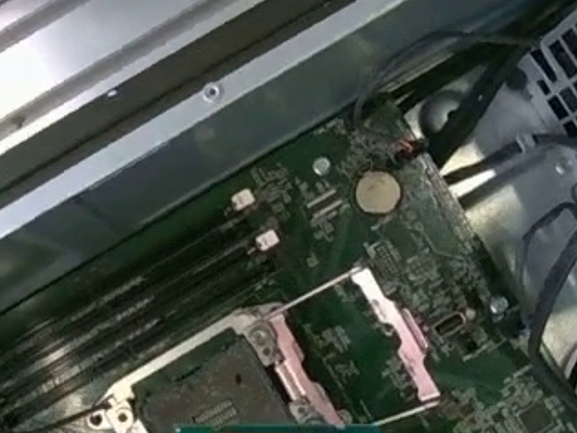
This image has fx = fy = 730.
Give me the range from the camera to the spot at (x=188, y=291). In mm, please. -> 322 millimetres
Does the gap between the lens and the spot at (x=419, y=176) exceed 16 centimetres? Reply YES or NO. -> YES
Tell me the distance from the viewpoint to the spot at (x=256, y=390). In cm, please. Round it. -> 32 centimetres
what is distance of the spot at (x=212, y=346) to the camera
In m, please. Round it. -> 0.32 metres
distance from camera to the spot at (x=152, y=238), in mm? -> 324 millimetres
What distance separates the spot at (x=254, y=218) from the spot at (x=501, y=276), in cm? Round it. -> 11 centimetres
